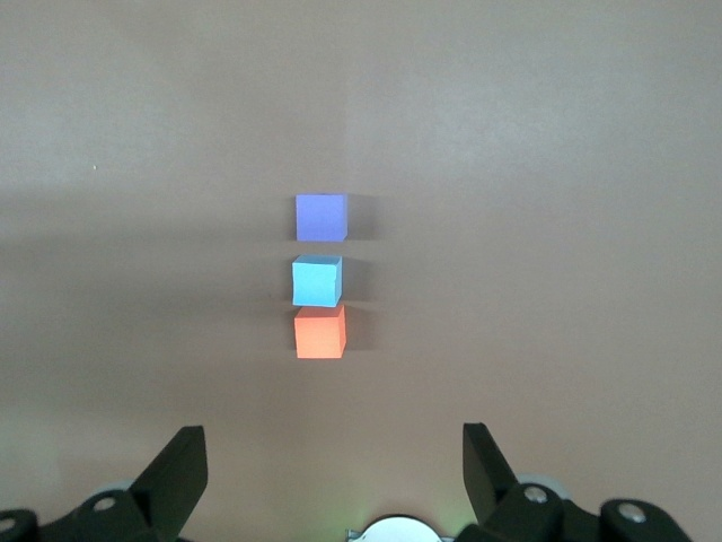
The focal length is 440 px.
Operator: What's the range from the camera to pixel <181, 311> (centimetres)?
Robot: 67.9cm
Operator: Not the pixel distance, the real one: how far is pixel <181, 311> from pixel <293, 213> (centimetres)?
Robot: 24.0cm
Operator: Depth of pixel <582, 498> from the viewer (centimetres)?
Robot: 69.4cm
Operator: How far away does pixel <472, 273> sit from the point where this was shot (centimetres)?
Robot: 62.5cm
